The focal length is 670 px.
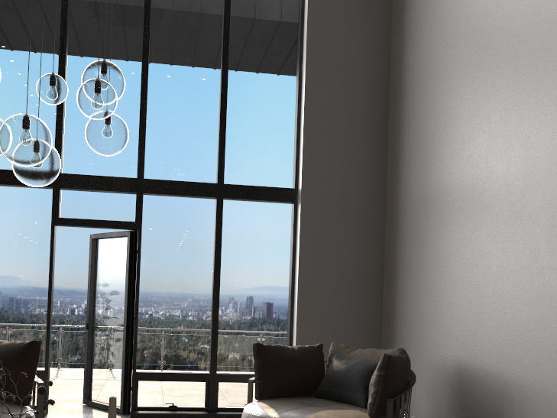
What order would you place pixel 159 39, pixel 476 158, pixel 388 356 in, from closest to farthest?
1. pixel 388 356
2. pixel 476 158
3. pixel 159 39

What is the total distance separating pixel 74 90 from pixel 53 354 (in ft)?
18.5

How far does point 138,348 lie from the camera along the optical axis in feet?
23.0

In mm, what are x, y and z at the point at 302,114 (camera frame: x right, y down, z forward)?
(256, -1022, 7492)

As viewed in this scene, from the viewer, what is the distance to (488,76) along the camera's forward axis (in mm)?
5382

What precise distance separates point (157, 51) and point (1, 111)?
1767 millimetres

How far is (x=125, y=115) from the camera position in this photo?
24.0 ft

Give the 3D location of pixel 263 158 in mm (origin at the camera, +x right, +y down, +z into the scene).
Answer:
(-163, -550, 7540)

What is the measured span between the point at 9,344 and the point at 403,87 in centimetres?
463

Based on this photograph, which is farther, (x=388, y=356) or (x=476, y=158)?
(x=476, y=158)

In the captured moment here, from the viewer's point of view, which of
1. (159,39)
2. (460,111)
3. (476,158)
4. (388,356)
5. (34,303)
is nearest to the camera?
(388,356)

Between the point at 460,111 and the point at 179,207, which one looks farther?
the point at 179,207

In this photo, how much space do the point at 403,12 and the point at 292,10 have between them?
4.09ft

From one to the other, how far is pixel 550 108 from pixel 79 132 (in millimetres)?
4725

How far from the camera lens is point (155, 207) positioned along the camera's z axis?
724 cm

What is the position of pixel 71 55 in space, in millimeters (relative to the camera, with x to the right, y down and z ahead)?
(-2206, -1621, 7292)

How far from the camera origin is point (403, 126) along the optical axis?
710 cm

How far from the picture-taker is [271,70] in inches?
303

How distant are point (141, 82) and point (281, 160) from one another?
1.71 m

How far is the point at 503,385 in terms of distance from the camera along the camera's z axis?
4705 mm

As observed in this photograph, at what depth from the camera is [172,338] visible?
7082 mm

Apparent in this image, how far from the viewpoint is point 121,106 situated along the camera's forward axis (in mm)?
7320
